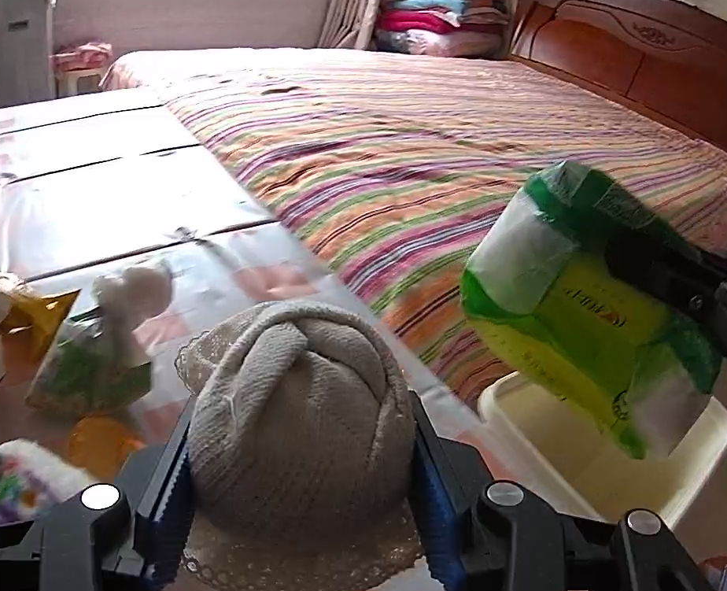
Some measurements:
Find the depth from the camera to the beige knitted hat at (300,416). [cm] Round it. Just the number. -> 9
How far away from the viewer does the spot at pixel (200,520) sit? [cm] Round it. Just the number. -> 9
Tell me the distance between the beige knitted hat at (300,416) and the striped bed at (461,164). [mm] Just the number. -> 654
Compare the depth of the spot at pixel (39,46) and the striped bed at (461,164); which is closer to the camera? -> striped bed at (461,164)
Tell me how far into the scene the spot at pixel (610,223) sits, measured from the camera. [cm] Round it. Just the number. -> 16
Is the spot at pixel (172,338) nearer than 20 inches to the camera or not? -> yes
